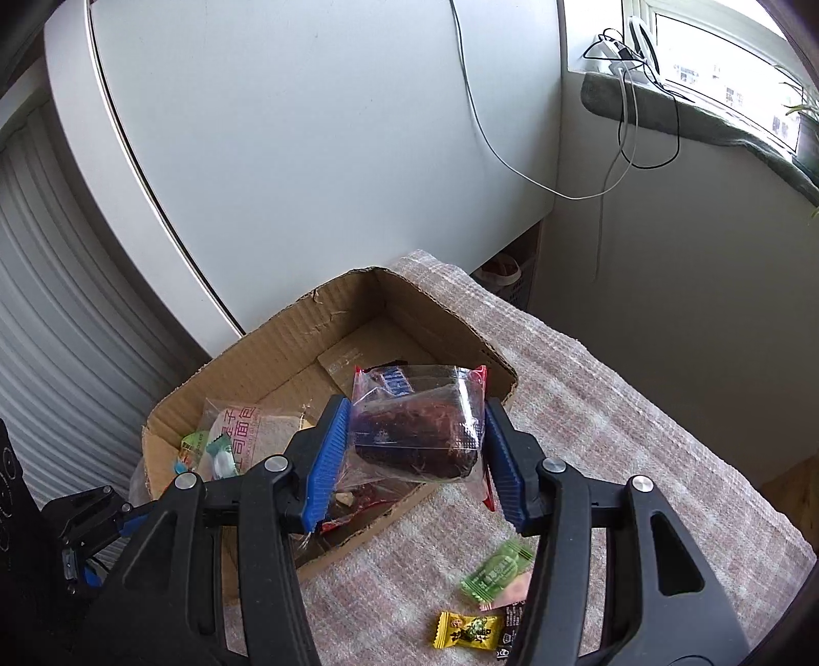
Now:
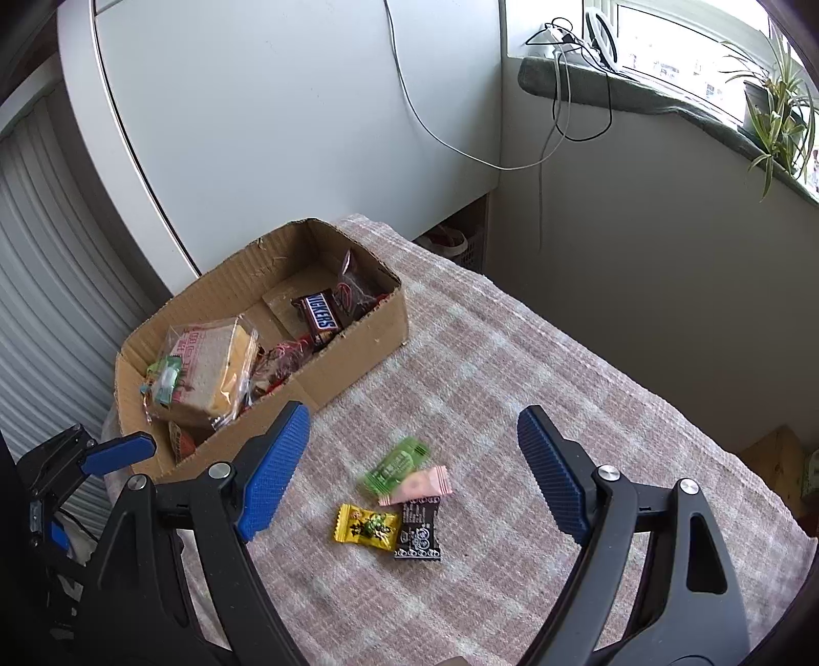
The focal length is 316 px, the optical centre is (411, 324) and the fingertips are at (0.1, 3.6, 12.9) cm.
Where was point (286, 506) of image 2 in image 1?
[374, 615]
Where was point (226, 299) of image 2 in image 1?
[274, 362]
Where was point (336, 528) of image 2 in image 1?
[435, 637]
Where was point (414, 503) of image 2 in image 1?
[517, 605]
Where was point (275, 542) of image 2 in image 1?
[361, 647]
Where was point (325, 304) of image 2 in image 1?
[407, 382]
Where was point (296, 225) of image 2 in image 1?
[359, 274]
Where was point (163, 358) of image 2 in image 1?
[201, 431]
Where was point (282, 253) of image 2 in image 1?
[342, 307]
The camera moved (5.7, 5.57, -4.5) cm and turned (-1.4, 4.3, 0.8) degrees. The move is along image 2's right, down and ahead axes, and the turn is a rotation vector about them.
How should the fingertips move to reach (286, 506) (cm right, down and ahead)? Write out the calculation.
Same point in image 1: (374, 615)
Lens distortion: too large to triangulate
Depth by eye ≈ 18.6 cm
Right of the camera ≈ -8.9 cm
Down from the camera ≈ 13.1 cm
Offset = (right, down, depth) - fingertips = (-8.9, 13.1, 18.6) - (0.1, 3.6, 12.9) = (-9.0, 9.5, 5.7) cm
Would closing now pinch that exact spot? no
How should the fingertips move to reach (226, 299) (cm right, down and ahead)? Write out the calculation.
Same point in image 1: (274, 362)
Lens distortion: too large to triangulate
Depth by eye ≈ 29.3 cm
Right of the camera ≈ -19.5 cm
Down from the camera ≈ -2.6 cm
Offset = (right, down, depth) - fingertips = (-19.5, -2.6, 29.3) - (0.1, 3.6, 12.9) = (-19.6, -6.2, 16.4) cm
Would closing now pinch that exact spot? no
